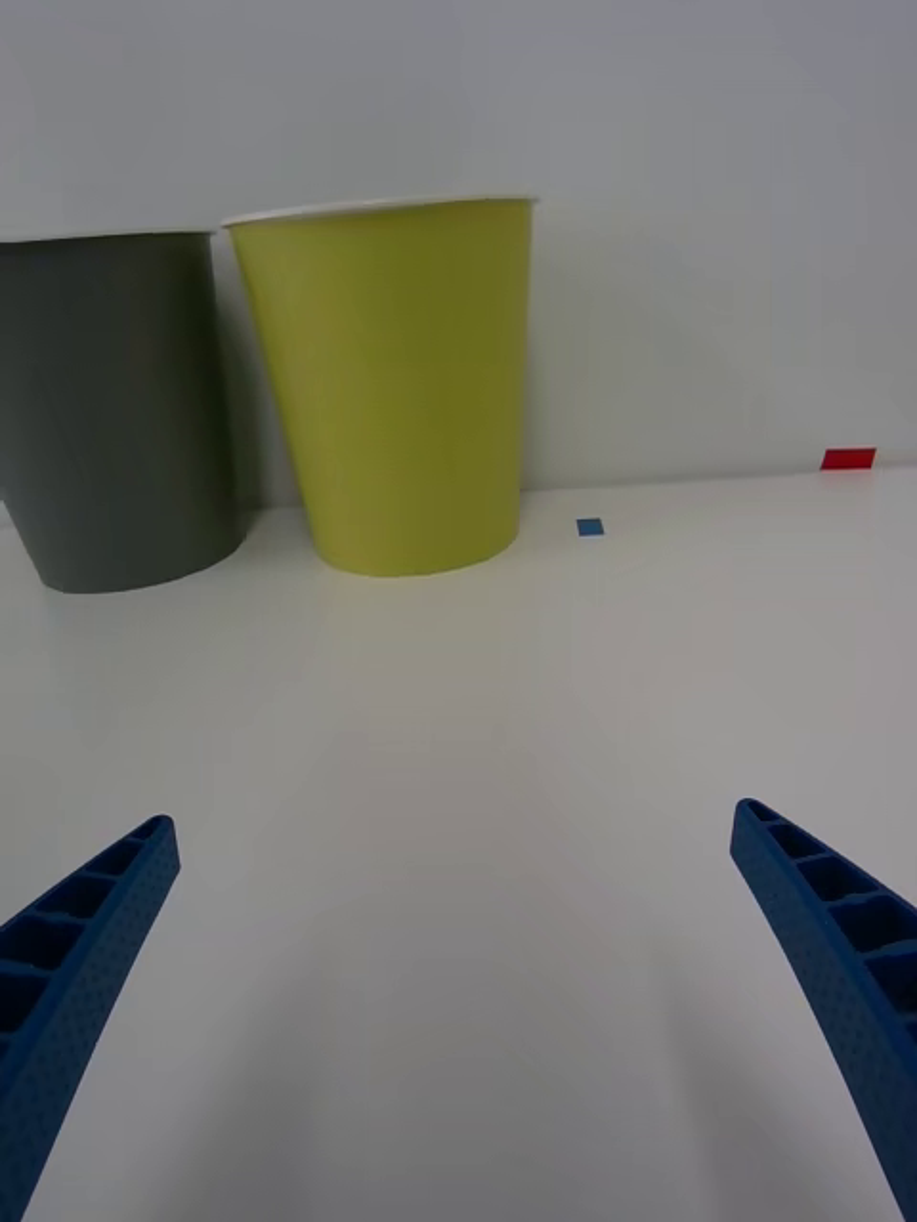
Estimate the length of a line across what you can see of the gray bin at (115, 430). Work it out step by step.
Real size ~ 22.8 cm
Edges: (91, 237), (129, 587)
Size in the image = sqrt((129 - 91)**2 + (587 - 237)**2) = 352 px
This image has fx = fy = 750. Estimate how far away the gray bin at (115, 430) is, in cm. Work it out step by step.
Depth = focal length * real size / size in the image = 750 * 22.8 / 352 = 48.6 cm
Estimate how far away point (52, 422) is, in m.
0.48
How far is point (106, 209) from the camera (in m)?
0.57
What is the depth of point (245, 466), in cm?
67.0
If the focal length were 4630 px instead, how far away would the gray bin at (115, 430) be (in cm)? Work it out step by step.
Depth = focal length * real size / size in the image = 4630 * 22.8 / 352 = 299.9 cm
